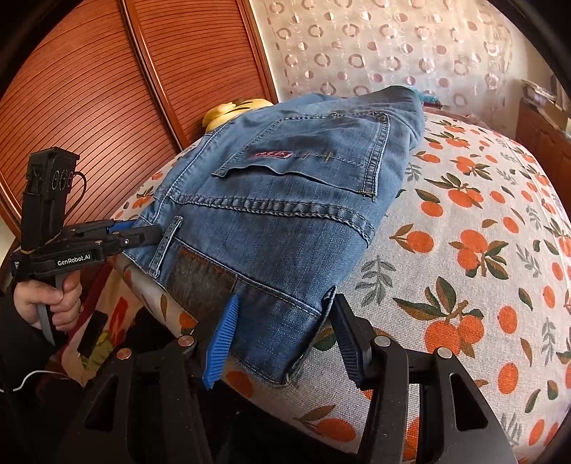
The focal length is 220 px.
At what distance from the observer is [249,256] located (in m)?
0.129

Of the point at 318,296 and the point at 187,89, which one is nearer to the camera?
the point at 318,296

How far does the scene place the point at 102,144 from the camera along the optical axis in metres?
0.594

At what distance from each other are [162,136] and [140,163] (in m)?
0.163

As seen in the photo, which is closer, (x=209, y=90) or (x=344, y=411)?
(x=344, y=411)

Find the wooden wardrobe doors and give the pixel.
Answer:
(107, 89)

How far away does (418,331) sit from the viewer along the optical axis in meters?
0.108

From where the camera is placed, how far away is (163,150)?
867mm

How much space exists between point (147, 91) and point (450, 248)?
111.3 centimetres

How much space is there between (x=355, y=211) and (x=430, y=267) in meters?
0.073

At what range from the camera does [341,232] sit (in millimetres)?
118

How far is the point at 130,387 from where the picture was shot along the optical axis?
0.045 meters

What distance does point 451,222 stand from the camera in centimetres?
15.2

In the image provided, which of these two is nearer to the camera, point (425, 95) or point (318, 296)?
point (318, 296)

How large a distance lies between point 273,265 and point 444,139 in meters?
0.314

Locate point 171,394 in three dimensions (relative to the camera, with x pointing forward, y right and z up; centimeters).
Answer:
(4.6, -3.1, -4.2)

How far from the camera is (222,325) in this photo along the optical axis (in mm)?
86

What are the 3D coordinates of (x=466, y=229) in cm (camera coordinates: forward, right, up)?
(14.3, 15.7, 1.2)
